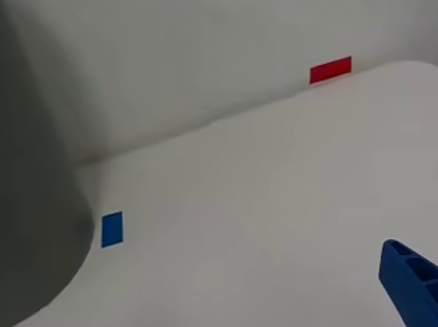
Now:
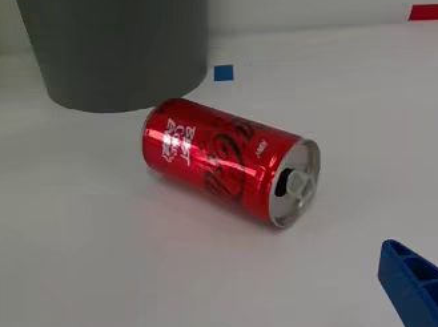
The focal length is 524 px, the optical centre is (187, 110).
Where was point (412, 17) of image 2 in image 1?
[313, 80]
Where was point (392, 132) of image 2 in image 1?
[297, 307]
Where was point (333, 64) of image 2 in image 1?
[231, 185]
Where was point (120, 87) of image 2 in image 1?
out of view
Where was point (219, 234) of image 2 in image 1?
out of view
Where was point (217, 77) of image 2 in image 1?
[105, 238]
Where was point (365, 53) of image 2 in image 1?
[265, 157]
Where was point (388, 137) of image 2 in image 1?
[293, 318]
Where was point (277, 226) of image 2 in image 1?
out of view
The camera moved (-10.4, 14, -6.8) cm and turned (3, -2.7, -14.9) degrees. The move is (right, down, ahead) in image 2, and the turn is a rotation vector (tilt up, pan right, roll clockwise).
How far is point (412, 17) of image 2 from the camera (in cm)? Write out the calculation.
Match in image 1: (313, 80)
Lens distortion: small
Corrected for the turn = (313, 80) rotated by (-3, 2.7, 14.9) degrees = (339, 144)
Parallax in y = 144 - 17 = 127 px
Pixels from centre = 144 - 110 = 34 px
Depth = (focal length * move down - pixels from centre * move ahead) / parallax = (524 * 14 - 34 * (-6.8)) / 127 = (7336 - (-231.2)) / 127 = 7567.2 / 127 = 59.6 cm
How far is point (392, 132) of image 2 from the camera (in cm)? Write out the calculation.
Match in image 1: (297, 307)
Lens distortion: small
Corrected for the turn = (297, 307) rotated by (-3, 2.7, 14.9) degrees = (266, 366)
Parallax in y = 366 - 132 = 234 px
Pixels from centre = 366 - 110 = 256 px
Depth = (focal length * move down - pixels from centre * move ahead) / parallax = (524 * 14 - 256 * (-6.8)) / 234 = (7336 - (-1740.8)) / 234 = 9076.8 / 234 = 38.8 cm
